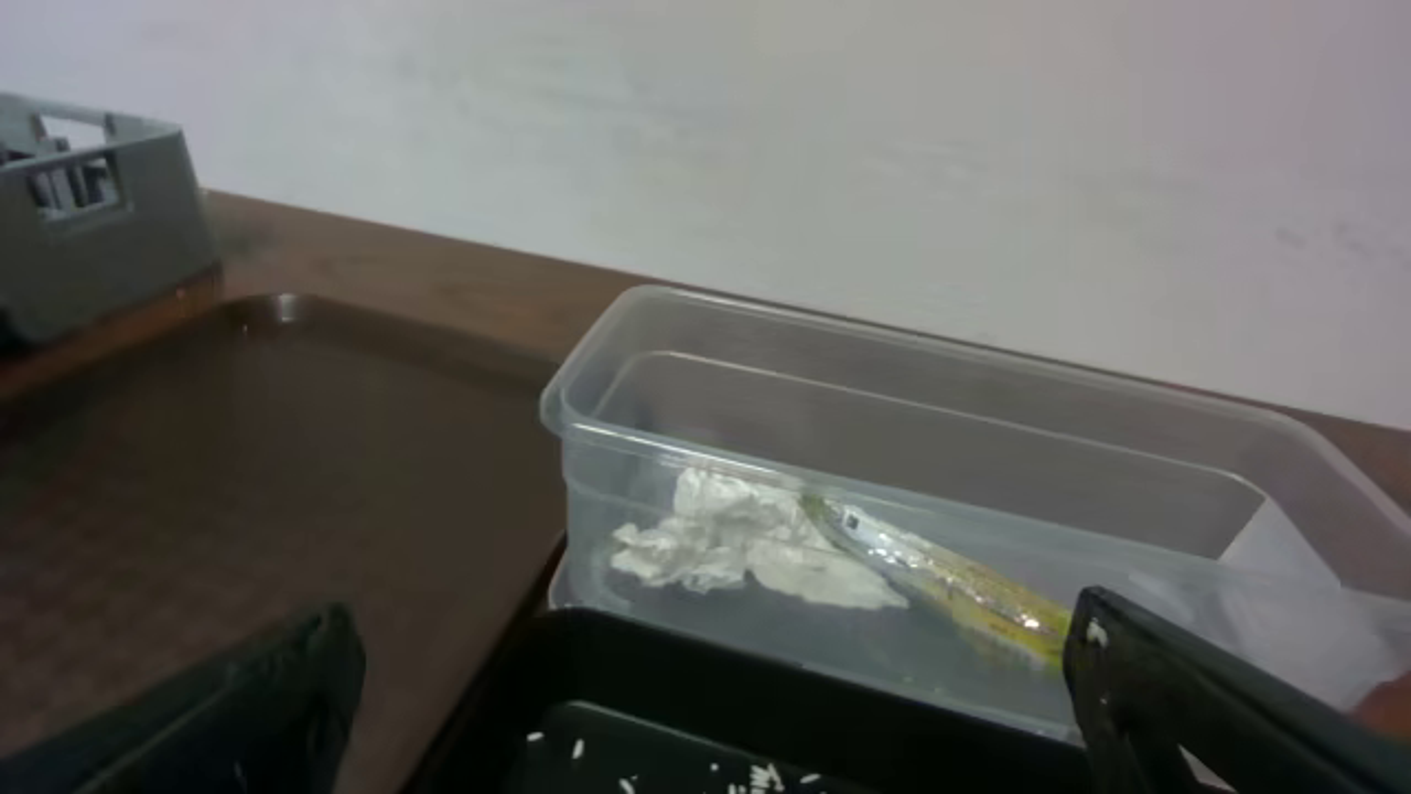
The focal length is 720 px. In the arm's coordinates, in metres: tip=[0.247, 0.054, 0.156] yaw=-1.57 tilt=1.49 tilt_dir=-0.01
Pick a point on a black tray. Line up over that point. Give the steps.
Black tray: at (673, 704)
Where the gripper would land: below the picture
Gap right in the picture ~ 0.004 m
Gap up in the picture ~ 0.105 m
Picture right, in the arm's axes = (cos(yaw), sin(yaw)) = (cos(-1.57), sin(-1.57)) = (0.001, -1.000)
Picture up, in the arm's axes = (-sin(yaw), cos(yaw)) = (1.000, 0.001)
Move = gap right * picture right + gap up * picture up = 0.004 * (0.001, -1.000) + 0.105 * (1.000, 0.001) = (0.105, -0.004) m
Target = tip + move = (0.247, 0.054) + (0.105, -0.004) = (0.352, 0.050) m
Distance to move = sqrt(0.105**2 + (-0.004)**2) = 0.105 m
Already lined up (within 0.02 m)? 0.105 >= 0.02, so no
